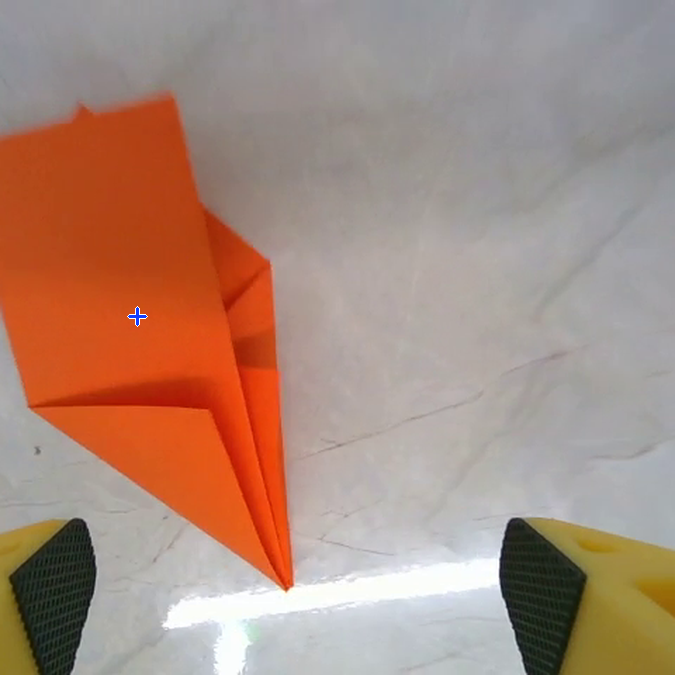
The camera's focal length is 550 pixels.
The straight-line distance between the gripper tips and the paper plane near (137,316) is 12.9 centimeters.
